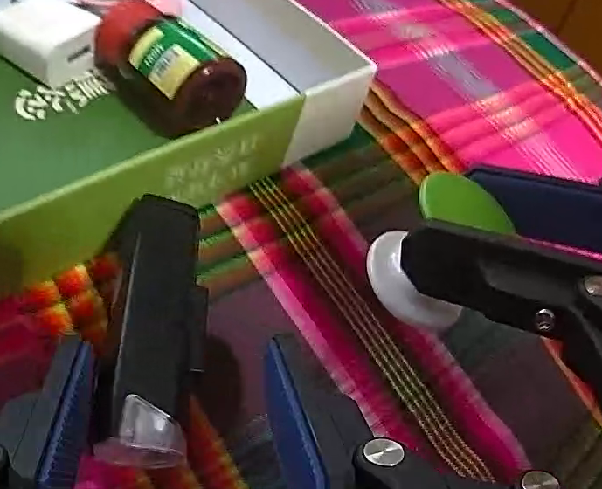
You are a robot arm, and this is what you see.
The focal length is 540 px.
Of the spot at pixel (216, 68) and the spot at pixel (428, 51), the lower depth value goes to the spot at pixel (216, 68).
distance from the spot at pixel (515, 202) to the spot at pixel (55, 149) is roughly 147 millimeters
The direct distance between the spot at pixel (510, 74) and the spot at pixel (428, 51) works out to 53 millimeters.
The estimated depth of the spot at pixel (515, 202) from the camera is 146 millimeters.
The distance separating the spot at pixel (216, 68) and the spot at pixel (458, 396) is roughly 128 millimeters.
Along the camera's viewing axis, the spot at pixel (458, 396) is 156 millimeters out.
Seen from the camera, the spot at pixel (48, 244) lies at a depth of 127 millimeters.
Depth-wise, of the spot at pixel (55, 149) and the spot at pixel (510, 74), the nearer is the spot at pixel (55, 149).
